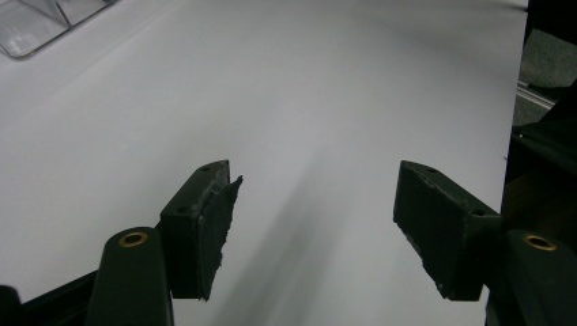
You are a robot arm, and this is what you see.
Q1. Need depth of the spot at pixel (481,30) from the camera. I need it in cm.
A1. ~29.1 centimetres

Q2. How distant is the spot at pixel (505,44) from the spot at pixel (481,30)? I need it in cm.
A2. ~2.6 centimetres

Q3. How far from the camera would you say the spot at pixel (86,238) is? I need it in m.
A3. ~0.155 metres

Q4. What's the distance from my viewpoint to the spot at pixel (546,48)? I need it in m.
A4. ~1.416 metres

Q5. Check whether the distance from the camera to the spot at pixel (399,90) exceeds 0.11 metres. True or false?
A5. true

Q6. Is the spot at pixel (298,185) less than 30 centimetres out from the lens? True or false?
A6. true

